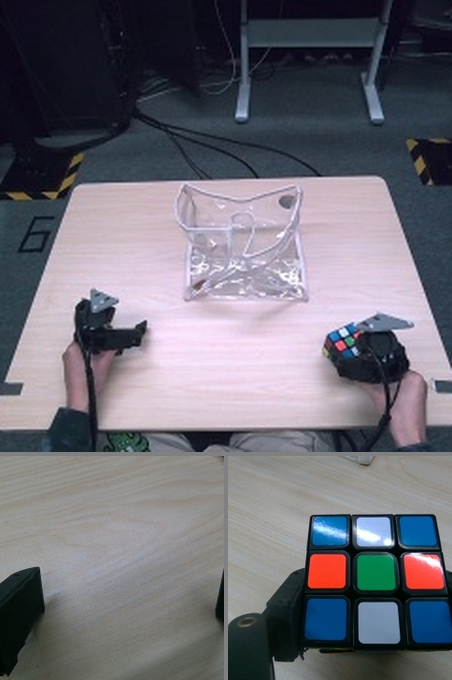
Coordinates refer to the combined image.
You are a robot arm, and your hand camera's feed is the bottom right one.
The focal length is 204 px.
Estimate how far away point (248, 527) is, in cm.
16.1
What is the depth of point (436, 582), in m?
0.08
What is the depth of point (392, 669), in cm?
11.9
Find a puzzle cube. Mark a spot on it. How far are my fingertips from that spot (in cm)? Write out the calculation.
Where the fingertips would meet: at (369, 579), depth: about 11.2 cm
Puzzle cube: at (378, 581), depth: about 8.4 cm
Ahead = object depth - fingertip depth = 8.4 - 11.2 = -2.8 cm
Right of the fingertips: about 0.1 cm
Down from the fingertips: about -0.1 cm
Total distance = sqrt(ahead^2 + right^2 + down^2) = sqrt((-2.8)^2 + 0.1^2 + (-0.1)^2) = 2.8 cm
